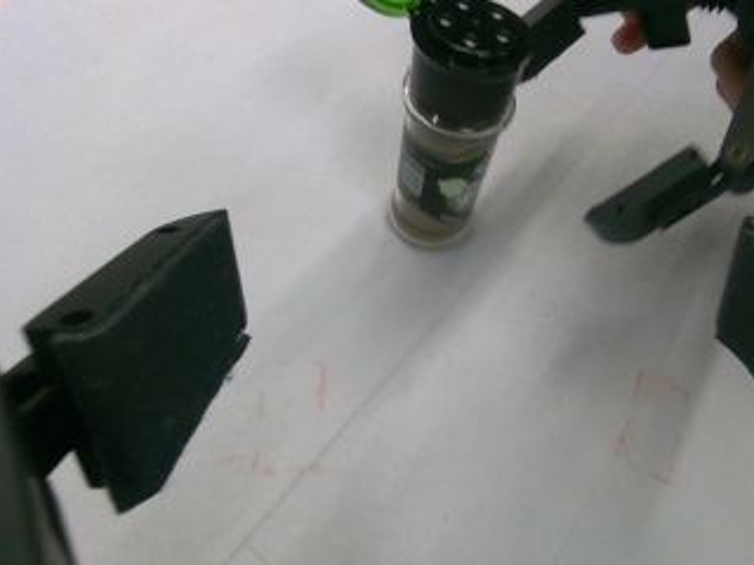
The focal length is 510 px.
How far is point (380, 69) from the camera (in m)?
0.300
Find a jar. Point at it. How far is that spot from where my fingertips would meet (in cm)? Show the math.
Where the fingertips would meet: pixel (472, 260), depth ≈ 10.8 cm
Jar: pixel (451, 130), depth ≈ 18.0 cm
Ahead = object depth − fingertip depth = 18.0 − 10.8 = 7.2 cm
Right of the fingertips ≈ -0.4 cm
Down from the fingertips ≈ -4.9 cm
Distance = √(ahead² + right² + down²) = √(7.2² + (-0.4)² + (-4.9)²) = 8.7 cm
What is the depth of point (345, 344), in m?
0.213
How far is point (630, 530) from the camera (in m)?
0.196
